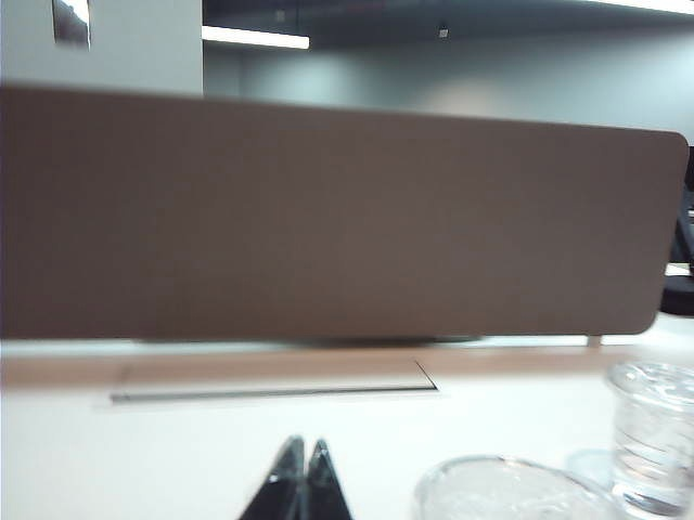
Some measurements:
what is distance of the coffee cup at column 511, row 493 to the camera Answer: around 22.6 cm
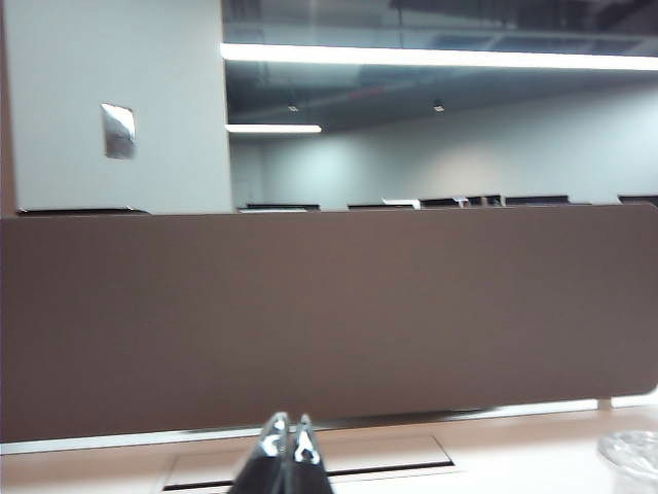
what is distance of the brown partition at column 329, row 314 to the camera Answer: around 71.3 cm
